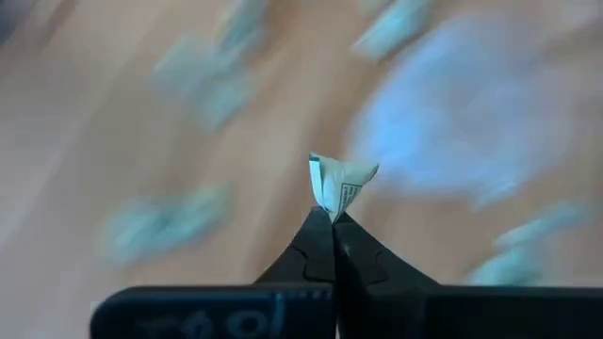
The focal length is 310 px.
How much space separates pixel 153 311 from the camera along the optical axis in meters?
0.04

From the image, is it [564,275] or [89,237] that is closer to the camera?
[89,237]

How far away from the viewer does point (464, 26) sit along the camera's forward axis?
1.125 feet

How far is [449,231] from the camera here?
0.896ft

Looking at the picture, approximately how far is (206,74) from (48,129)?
0.357 ft

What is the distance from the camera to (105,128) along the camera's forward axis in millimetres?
203

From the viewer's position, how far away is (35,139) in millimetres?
189

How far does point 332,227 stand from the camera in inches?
3.60

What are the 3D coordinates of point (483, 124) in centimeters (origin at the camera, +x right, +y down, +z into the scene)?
(18.8, -5.0, 31.7)

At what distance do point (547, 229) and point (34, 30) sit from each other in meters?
0.47

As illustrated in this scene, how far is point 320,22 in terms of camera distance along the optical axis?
0.28 m

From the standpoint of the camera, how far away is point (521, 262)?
284 millimetres

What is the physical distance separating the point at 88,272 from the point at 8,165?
8.1 cm

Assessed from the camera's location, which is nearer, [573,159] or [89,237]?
[89,237]

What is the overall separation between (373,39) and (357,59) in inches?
1.27

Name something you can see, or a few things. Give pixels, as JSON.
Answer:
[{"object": "crumpled sachet", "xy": [332, 203]}]

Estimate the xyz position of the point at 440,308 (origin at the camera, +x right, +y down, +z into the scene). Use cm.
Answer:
(1.7, 1.6, 3.7)

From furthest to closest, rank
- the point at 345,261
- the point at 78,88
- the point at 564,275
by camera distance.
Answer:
the point at 564,275 > the point at 78,88 > the point at 345,261
